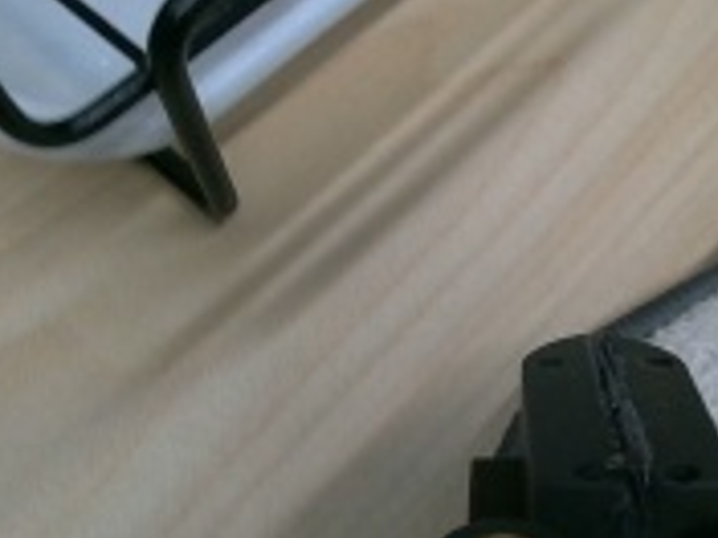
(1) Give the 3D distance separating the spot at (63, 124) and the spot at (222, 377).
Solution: about 0.04 meters
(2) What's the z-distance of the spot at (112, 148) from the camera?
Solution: about 0.12 meters
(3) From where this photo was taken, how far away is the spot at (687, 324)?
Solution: about 0.12 meters
